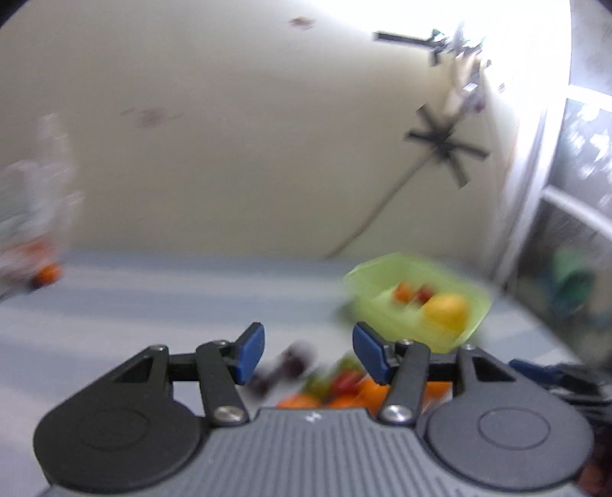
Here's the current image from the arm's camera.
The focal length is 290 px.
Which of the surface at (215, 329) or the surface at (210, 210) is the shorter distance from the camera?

surface at (215, 329)

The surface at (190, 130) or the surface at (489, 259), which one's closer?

surface at (190, 130)

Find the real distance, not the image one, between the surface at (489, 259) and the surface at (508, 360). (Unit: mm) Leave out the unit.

379

